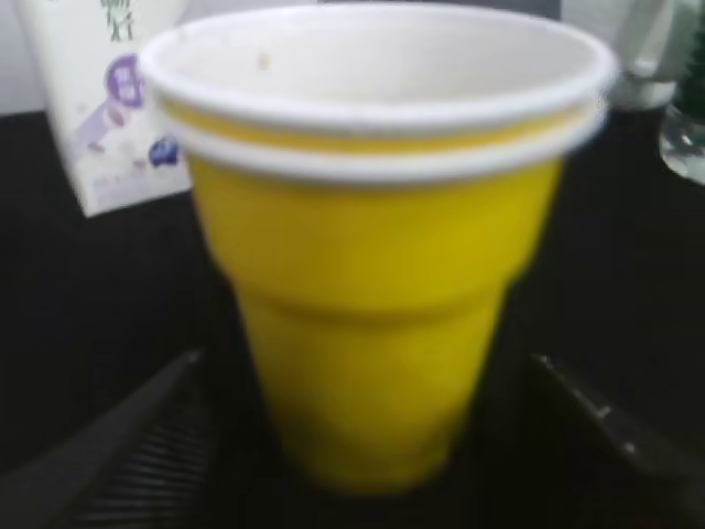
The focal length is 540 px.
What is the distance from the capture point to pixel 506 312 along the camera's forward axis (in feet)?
0.501

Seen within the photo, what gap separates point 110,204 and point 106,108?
34 millimetres

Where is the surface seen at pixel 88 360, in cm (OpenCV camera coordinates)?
(-6.6, 2.9, 13.6)

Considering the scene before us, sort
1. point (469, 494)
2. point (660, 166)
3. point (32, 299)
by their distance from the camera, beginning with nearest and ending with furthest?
1. point (469, 494)
2. point (32, 299)
3. point (660, 166)

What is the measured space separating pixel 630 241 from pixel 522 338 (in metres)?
0.062

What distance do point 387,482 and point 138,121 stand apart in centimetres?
14.7

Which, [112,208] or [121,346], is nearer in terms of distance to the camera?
[121,346]

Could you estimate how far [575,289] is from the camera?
0.520 feet

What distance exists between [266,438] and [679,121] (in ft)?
0.678

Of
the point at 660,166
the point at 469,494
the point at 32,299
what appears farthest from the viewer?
the point at 660,166

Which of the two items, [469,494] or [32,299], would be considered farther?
[32,299]

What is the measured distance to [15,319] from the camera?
148 mm

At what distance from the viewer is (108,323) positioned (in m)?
0.146

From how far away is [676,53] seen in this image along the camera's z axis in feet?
0.776

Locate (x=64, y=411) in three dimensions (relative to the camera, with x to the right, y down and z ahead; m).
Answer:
(-0.066, 0.038, 0.125)

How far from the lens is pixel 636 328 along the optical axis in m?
0.147

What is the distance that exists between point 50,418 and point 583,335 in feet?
0.433

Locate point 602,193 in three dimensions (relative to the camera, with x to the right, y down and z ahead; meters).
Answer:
(0.092, -0.020, 0.201)

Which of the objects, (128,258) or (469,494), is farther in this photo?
(128,258)

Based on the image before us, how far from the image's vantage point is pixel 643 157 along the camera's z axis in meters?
0.223

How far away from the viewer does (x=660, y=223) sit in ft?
0.610

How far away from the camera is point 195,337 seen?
5.64 inches

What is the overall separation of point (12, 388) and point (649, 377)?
15.3cm
